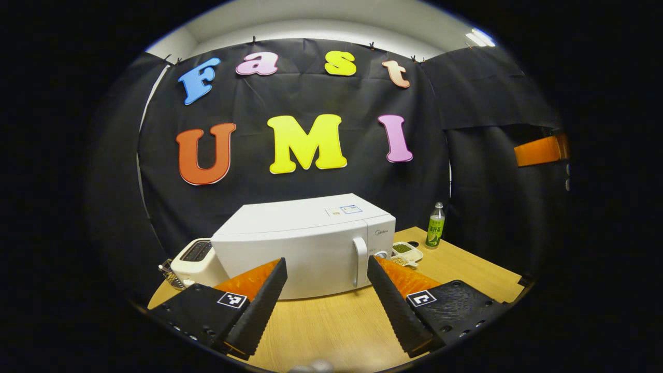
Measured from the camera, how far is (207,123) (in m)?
0.52

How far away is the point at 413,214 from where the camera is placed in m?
0.83

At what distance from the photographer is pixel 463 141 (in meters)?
0.68

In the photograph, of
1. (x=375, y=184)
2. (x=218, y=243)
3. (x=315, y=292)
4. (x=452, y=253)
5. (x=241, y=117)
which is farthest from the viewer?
(x=375, y=184)

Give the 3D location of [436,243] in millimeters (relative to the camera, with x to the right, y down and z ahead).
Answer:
(393, 227, 487)

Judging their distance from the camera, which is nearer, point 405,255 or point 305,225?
point 305,225

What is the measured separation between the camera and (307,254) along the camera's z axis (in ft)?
0.96

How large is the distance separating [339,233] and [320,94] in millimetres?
701

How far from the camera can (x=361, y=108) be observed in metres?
0.72

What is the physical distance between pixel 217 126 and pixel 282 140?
1.017 ft

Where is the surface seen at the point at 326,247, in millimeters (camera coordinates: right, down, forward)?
(-7, 126, 299)

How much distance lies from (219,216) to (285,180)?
0.34 meters

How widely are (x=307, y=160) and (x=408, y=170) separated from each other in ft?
1.70

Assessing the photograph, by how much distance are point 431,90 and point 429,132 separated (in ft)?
1.25

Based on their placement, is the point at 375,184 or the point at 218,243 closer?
the point at 218,243

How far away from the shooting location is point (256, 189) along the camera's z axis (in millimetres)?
627

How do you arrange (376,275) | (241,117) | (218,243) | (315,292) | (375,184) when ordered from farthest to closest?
(375,184) > (241,117) > (315,292) > (218,243) > (376,275)

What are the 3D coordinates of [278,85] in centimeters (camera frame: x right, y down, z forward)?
(-23.4, -53.9, 59.3)

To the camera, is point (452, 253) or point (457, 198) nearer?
point (452, 253)

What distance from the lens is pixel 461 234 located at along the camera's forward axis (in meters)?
0.73

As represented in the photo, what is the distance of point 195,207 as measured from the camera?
53.7 cm

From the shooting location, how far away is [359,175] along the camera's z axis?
74.6 cm

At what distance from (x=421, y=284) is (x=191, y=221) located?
2.692 ft
